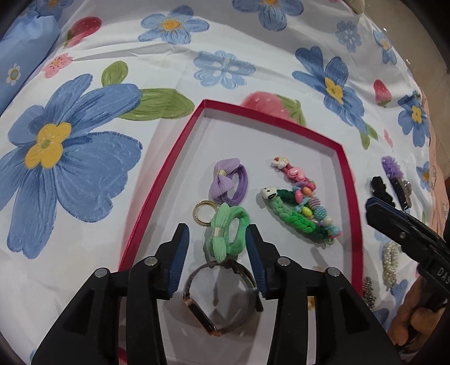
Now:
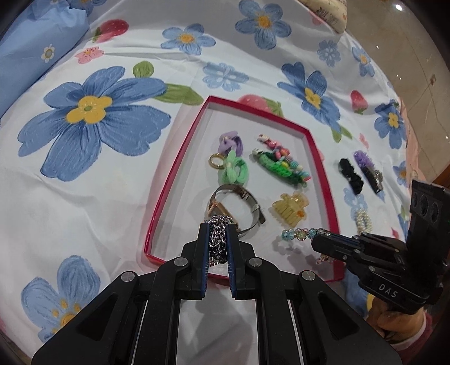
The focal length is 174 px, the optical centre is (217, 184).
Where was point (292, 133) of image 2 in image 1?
[319, 149]
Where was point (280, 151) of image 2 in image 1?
[303, 190]
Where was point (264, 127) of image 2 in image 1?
[281, 140]
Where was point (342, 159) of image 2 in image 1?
[374, 177]
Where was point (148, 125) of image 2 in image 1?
[110, 166]
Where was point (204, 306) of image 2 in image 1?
out of view
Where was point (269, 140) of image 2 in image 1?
[288, 167]
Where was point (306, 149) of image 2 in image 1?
[337, 171]
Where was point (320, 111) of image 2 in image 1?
[344, 106]
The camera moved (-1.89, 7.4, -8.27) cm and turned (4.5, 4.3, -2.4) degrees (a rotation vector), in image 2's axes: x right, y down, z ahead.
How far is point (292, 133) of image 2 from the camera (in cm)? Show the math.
Match in image 1: (319, 149)
Lens distortion: too large to triangulate
Estimated depth ≈ 32.2 cm
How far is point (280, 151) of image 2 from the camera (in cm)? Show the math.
Match in image 1: (303, 190)
Lens distortion: too large to triangulate
Estimated depth ≈ 25.3 cm
